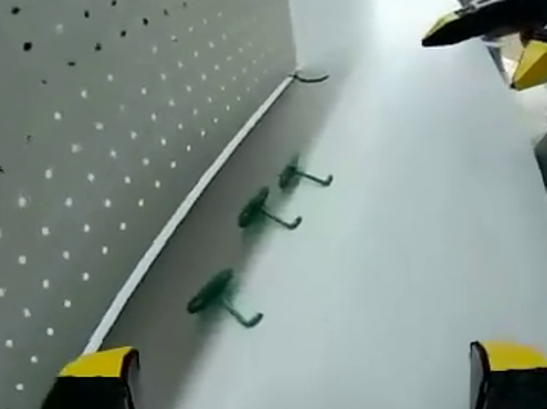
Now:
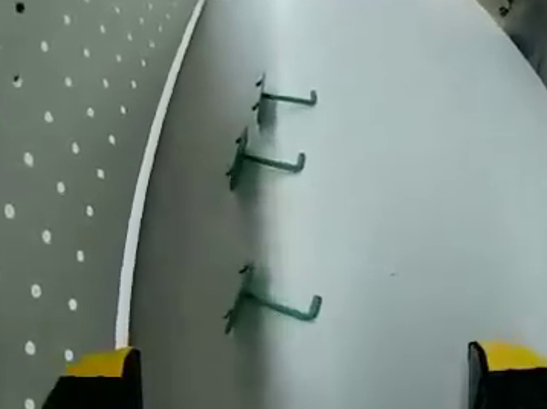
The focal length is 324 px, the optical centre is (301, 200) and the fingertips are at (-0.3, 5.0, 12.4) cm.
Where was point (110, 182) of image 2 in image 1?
[147, 212]
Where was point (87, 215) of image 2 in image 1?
[120, 228]
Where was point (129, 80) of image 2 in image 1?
[185, 143]
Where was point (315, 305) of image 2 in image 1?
[255, 319]
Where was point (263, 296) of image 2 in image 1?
[227, 300]
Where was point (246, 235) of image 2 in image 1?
[237, 258]
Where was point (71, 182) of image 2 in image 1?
[115, 201]
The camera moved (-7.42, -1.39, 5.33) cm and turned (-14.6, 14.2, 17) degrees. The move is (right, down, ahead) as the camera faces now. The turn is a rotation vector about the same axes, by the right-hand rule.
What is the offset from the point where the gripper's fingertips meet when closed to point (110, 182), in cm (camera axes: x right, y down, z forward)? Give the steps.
In image 1: (147, 212)
Lens distortion: too large to triangulate
Estimated depth ≈ 17.2 cm
Right of the camera ≈ -11.6 cm
Down from the camera ≈ -1.1 cm
Offset = (right, down, depth) − fingertips = (-11.6, -1.1, 17.2) − (-0.3, 5.0, 12.4) = (-11.3, -6.1, 4.8) cm
If I closed now, would that point be between the fingertips? no
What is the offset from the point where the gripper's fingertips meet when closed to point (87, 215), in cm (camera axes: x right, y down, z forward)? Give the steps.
In image 1: (120, 228)
Lens distortion: too large to triangulate
Estimated depth ≈ 14.7 cm
Right of the camera ≈ -11.6 cm
Down from the camera ≈ 0.8 cm
Offset = (right, down, depth) − fingertips = (-11.6, 0.8, 14.7) − (-0.3, 5.0, 12.4) = (-11.3, -4.2, 2.3) cm
If I closed now, would that point be between the fingertips? no
